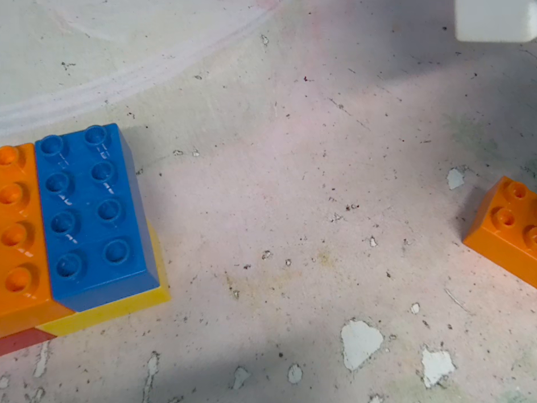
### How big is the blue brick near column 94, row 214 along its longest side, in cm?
6.5

